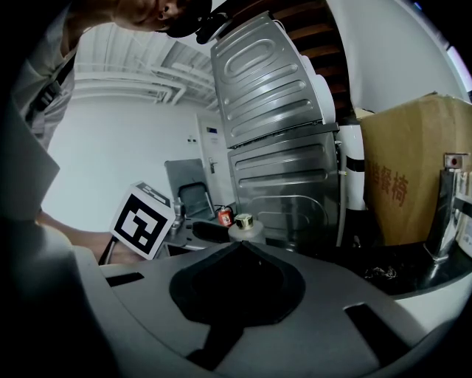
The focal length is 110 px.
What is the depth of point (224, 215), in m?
0.943
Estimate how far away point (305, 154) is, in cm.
37.3
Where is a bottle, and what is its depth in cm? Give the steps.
Location: (249, 230)
Edge pixels: (232, 226), (263, 229)
Span in the image = sqrt((263 - 232)^2 + (229 - 226)^2) = 31 px
Physical span: about 5.6 cm
Distance from the camera = focal length * physical span / span in the image = 110 * 5.6 / 31 = 19.9 cm
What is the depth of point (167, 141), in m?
1.544
